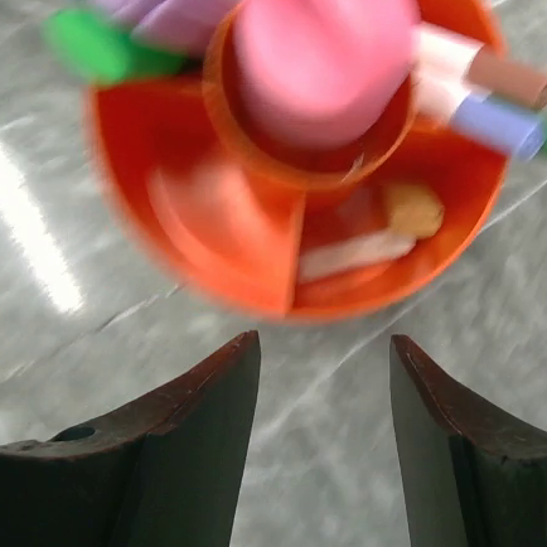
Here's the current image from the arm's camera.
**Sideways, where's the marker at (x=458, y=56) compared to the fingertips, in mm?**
47mm to the right

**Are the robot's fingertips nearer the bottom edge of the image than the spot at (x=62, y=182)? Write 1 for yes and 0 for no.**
1

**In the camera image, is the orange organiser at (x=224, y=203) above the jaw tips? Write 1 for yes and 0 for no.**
1

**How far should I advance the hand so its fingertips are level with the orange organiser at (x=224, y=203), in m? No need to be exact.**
~0.10m

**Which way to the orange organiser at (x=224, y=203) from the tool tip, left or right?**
left

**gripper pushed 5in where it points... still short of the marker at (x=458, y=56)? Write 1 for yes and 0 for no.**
0

